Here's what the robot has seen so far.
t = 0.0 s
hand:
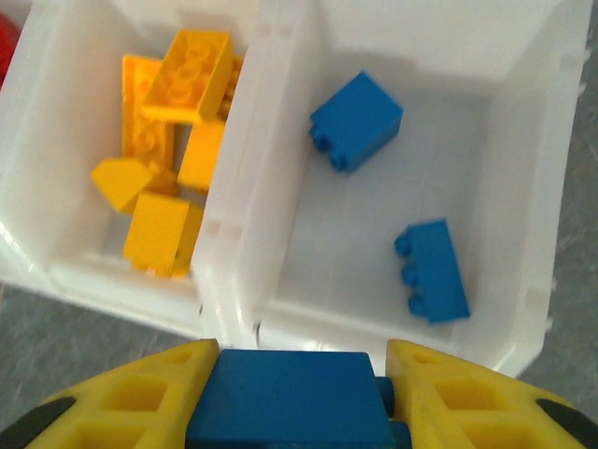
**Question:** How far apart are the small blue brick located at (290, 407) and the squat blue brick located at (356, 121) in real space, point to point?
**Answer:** 154 mm.

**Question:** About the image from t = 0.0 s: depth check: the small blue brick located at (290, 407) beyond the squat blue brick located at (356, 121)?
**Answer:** No.

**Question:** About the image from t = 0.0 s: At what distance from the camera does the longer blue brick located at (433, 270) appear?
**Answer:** 173 mm.

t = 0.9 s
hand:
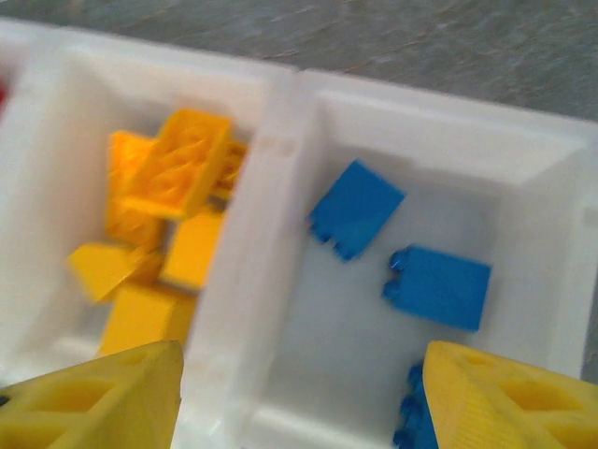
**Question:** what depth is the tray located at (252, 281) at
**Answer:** 135 mm.

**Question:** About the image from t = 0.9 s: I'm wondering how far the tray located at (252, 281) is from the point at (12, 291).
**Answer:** 125 mm.

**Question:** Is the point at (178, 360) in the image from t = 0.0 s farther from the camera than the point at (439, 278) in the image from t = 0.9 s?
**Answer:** No.

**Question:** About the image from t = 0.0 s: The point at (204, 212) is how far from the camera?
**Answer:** 149 mm.

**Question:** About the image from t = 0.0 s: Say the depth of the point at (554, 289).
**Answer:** 194 mm.

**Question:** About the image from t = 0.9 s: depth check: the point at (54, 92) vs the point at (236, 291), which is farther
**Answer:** The point at (54, 92).

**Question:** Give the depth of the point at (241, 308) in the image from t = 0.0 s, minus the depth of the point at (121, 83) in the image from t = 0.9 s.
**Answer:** -30 mm.

